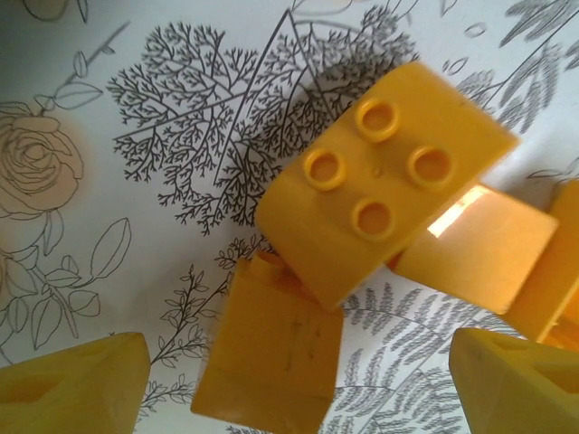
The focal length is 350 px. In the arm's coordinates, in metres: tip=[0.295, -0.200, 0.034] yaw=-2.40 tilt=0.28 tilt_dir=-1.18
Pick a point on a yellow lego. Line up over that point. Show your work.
Yellow lego: pixel (271, 348)
Spot straight below the gripper: (299, 346)
Offset right in the image ~ -0.007 m
Offset up in the image ~ 0.003 m
Image right, in the arm's axes = (cos(yaw), sin(yaw)) = (cos(-2.40), sin(-2.40)) = (-0.737, -0.675)
Image up, in the arm's axes = (-sin(yaw), cos(yaw)) = (0.675, -0.737)
Move = offset right * image right + offset up * image up = -0.007 * (-0.737, -0.675) + 0.003 * (0.675, -0.737) = (0.007, 0.003) m
Goal = tip + move = (0.295, -0.200) + (0.007, 0.003) = (0.302, -0.197) m
Distance to move = sqrt(0.007**2 + 0.003**2) = 0.008 m
Lined up before moving (within 0.02 m)? 0.008 < 0.02, so yes
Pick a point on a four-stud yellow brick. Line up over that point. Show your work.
Four-stud yellow brick: pixel (390, 200)
Spot straight below the gripper: (299, 346)
Offset right in the image ~ 0.019 m
Offset up in the image ~ 0.040 m
Image right, in the arm's axes = (cos(yaw), sin(yaw)) = (cos(-2.40), sin(-2.40)) = (-0.737, -0.675)
Image up, in the arm's axes = (-sin(yaw), cos(yaw)) = (0.675, -0.737)
Move = offset right * image right + offset up * image up = 0.019 * (-0.737, -0.675) + 0.040 * (0.675, -0.737) = (0.013, -0.042) m
Goal = tip + move = (0.295, -0.200) + (0.013, -0.042) = (0.308, -0.242) m
Distance to move = sqrt(0.013**2 + (-0.042)**2) = 0.044 m
Lined up before moving (within 0.02 m)? 0.044 >= 0.02, so no
